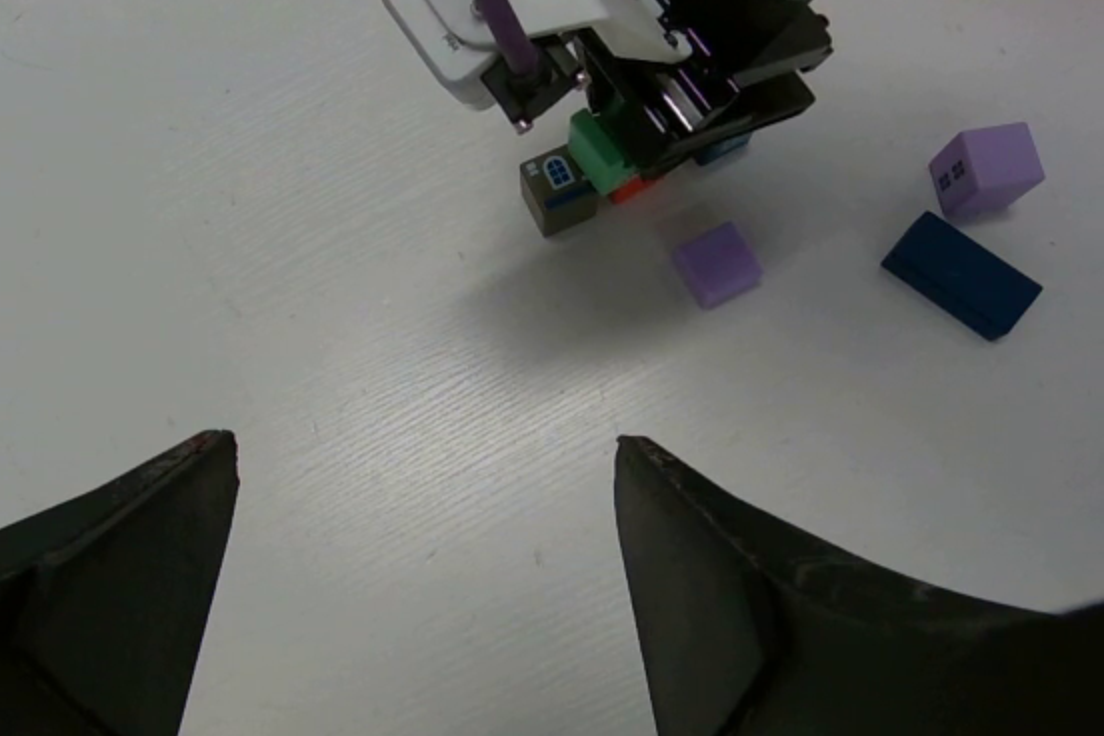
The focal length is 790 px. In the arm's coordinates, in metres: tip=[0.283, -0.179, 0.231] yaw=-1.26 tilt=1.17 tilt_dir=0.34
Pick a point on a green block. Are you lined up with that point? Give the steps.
Green block: at (595, 151)
Going straight down, the gripper lands at: (474, 533)
Offset right in the image ≈ 0.056 m
Offset up in the image ≈ 0.159 m
Image right, in the arm's axes = (cos(yaw), sin(yaw)) = (cos(-1.26), sin(-1.26)) = (0.306, -0.952)
Image up, in the arm's axes = (-sin(yaw), cos(yaw)) = (0.952, 0.306)
Move = offset right × image right + offset up × image up = 0.056 × (0.306, -0.952) + 0.159 × (0.952, 0.306) = (0.169, -0.005) m
Target = tip + move = (0.283, -0.179) + (0.169, -0.005) = (0.452, -0.184) m
Length of the move = √(0.169² + (-0.005)²) = 0.169 m
Lined up (within 0.02 m)? 0.169 ≥ 0.02, so no
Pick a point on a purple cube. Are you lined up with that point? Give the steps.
Purple cube: at (987, 167)
Going straight down, the gripper lands at: (474, 533)
Offset right in the image ≈ 0.232 m
Offset up in the image ≈ 0.156 m
Image right, in the arm's axes = (cos(yaw), sin(yaw)) = (cos(-1.26), sin(-1.26)) = (0.306, -0.952)
Image up, in the arm's axes = (-sin(yaw), cos(yaw)) = (0.952, 0.306)
Move = offset right × image right + offset up × image up = 0.232 × (0.306, -0.952) + 0.156 × (0.952, 0.306) = (0.220, -0.173) m
Target = tip + move = (0.283, -0.179) + (0.220, -0.173) = (0.503, -0.352) m
Length of the move = √(0.220² + (-0.173)²) = 0.280 m
Lined up (within 0.02 m)? 0.280 ≥ 0.02, so no
